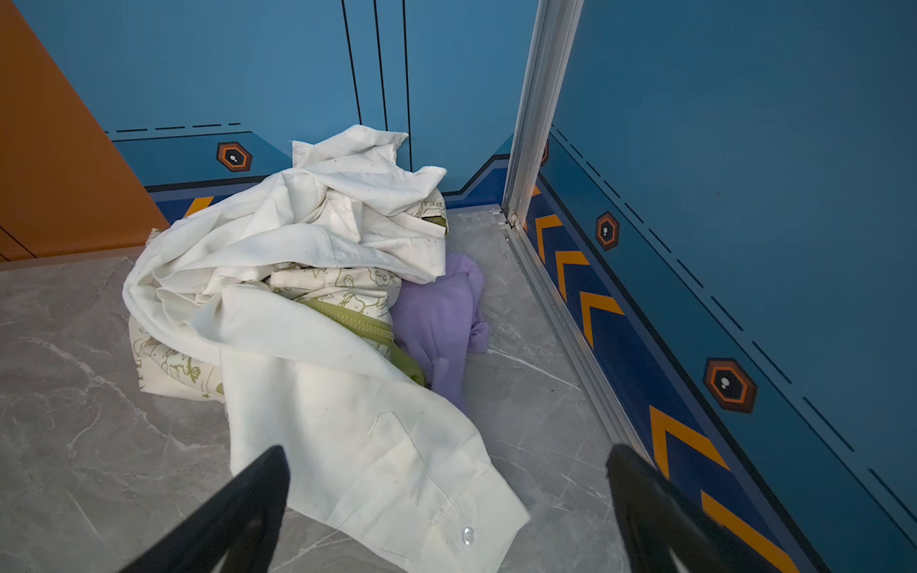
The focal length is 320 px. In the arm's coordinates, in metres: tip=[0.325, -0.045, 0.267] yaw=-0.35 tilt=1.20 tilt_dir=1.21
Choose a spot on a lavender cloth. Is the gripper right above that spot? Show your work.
Lavender cloth: pixel (442, 318)
Spot straight below the gripper: (435, 545)
Error right in the image ≈ 0.004 m
Error up in the image ≈ 0.193 m
Image right, in the arm's axes = (cos(yaw), sin(yaw)) = (cos(-0.35), sin(-0.35)) = (0.939, -0.343)
Image up, in the arm's axes = (-sin(yaw), cos(yaw)) = (0.343, 0.939)
Move = error right × image right + error up × image up = 0.004 × (0.939, -0.343) + 0.193 × (0.343, 0.939) = (0.070, 0.180) m
Target = tip + move = (0.325, -0.045) + (0.070, 0.180) = (0.395, 0.135) m
Distance to move = √(0.070² + 0.180²) = 0.193 m
Lined up (within 0.02 m)? 0.193 ≥ 0.02, so no
